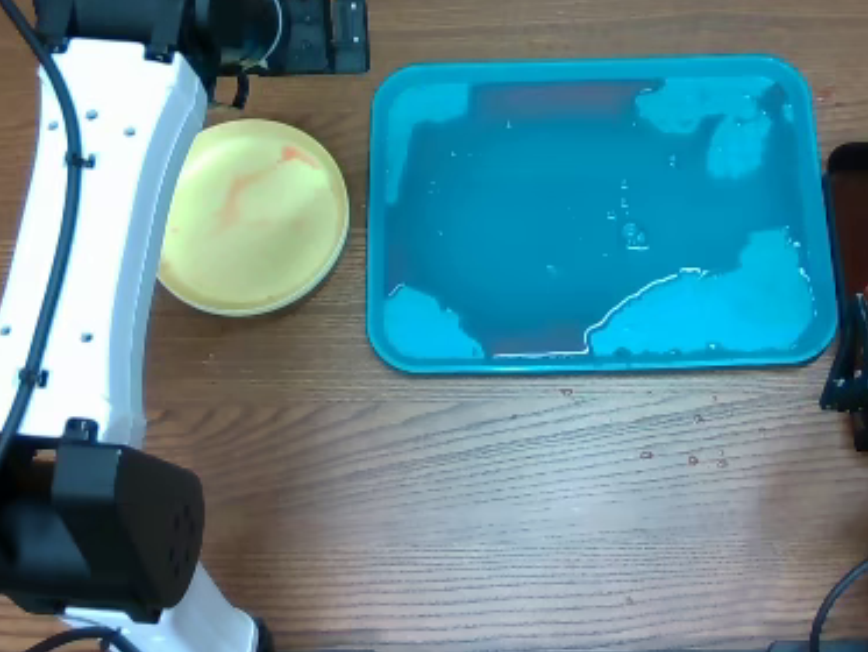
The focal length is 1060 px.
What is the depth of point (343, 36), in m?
0.685
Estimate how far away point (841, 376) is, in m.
0.732
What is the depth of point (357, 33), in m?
0.684
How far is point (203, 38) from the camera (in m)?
0.510
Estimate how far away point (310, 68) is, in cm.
66.9
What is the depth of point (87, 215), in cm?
45.2
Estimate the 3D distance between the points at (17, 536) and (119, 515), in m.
0.080
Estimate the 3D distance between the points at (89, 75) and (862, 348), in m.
0.498
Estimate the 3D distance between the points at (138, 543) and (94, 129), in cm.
17.9
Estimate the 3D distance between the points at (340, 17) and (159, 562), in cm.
36.3
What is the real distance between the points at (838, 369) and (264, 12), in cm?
44.5
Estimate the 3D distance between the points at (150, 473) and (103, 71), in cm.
17.9
